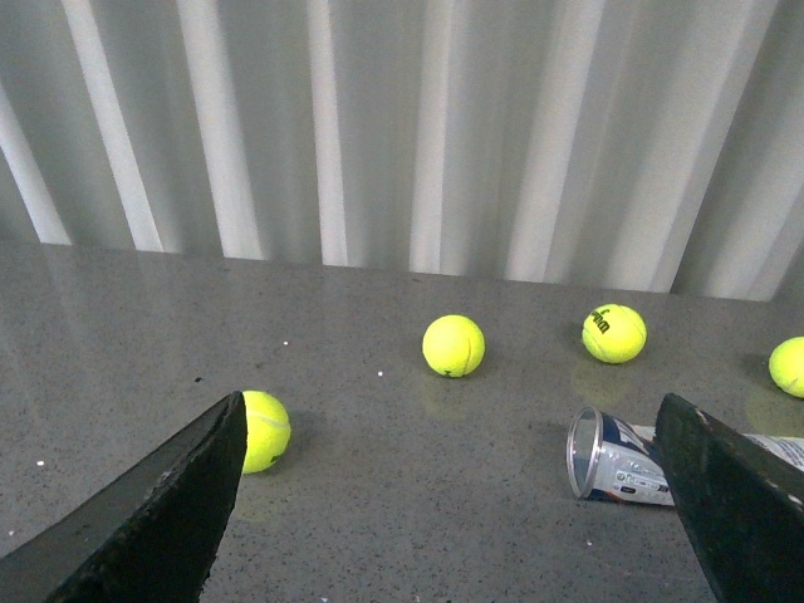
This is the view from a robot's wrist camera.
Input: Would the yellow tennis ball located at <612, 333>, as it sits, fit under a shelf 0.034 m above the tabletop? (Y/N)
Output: N.
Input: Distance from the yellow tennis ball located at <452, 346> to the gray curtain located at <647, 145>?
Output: Straight-line distance, the gray curtain located at <647, 145> to the yellow tennis ball located at <452, 346>: 0.396 m.
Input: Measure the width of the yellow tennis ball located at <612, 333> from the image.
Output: The yellow tennis ball located at <612, 333> measures 0.068 m across.
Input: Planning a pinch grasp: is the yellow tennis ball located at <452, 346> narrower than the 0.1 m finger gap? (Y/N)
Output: Y.
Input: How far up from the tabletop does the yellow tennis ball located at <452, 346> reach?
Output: In this pose, the height of the yellow tennis ball located at <452, 346> is 0.060 m.
